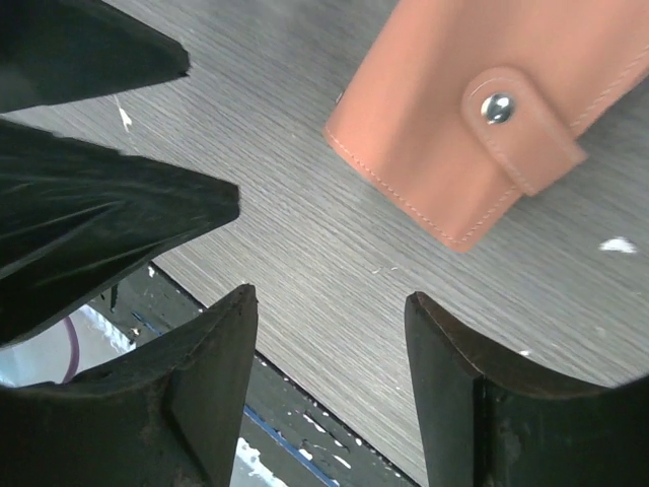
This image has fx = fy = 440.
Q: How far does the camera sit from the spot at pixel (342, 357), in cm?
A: That's 26.1 centimeters.
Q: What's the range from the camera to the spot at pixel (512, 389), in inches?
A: Maybe 2.5 inches.
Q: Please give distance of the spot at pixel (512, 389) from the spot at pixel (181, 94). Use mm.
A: About 239 millimeters apart.
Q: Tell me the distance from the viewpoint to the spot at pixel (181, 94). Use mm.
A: That's 249 millimeters.
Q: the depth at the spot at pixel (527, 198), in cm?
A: The depth is 16.7 centimeters.
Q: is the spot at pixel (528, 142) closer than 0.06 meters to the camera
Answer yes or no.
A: No
